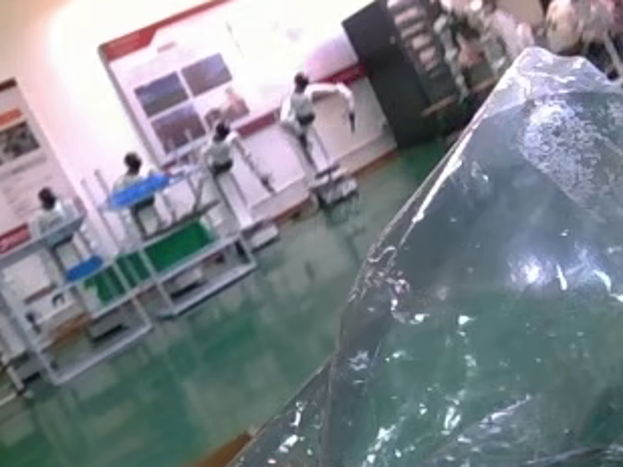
Distance, the point at 49,192 to the point at 430,67? Use metres.

4.06

Is the point at 49,192 further away from the camera than the point at 329,135? Reply YES or NO.

NO

Out of the point at 430,67 and the point at 613,41, which is closer in?

point at 613,41

Camera distance of the point at 27,127? Use metres.

7.98

What's the distance to the point at 3,83 from the camera position? Use metres.

7.91

Depth of the point at 212,222 from the viewer? Use metres.

7.75

